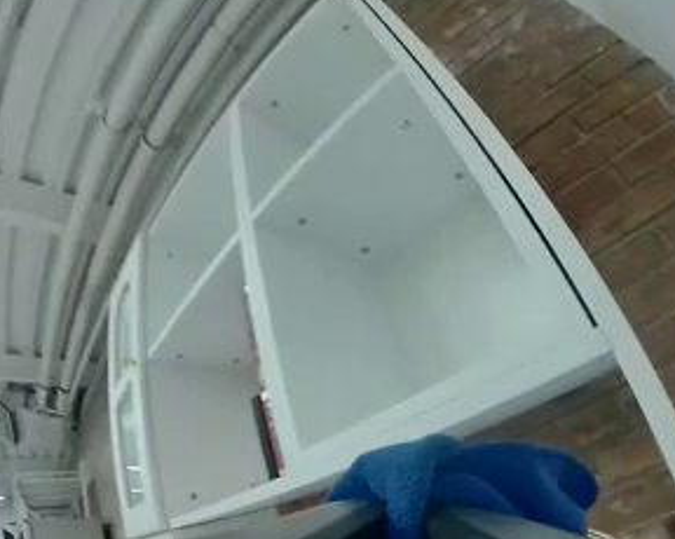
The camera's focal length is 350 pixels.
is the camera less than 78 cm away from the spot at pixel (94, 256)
No.
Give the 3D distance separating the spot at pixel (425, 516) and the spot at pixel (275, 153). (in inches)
24.2 in.
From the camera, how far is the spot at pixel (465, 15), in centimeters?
73.2 cm.
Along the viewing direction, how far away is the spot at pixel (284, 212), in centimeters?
47.1 cm.
